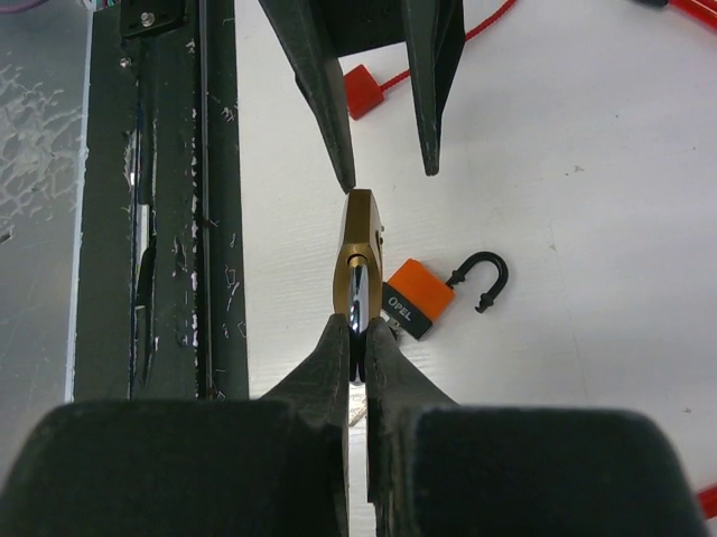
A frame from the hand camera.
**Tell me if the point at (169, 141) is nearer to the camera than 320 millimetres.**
No.

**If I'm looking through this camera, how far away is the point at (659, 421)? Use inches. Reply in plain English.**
The point at (659, 421) lies at roughly 10.6 inches from the camera.

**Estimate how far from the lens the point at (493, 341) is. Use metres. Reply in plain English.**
The range from the camera to the point at (493, 341) is 0.302 metres.

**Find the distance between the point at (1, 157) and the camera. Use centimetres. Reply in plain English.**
The distance between the lens and the point at (1, 157) is 45.3 centimetres.

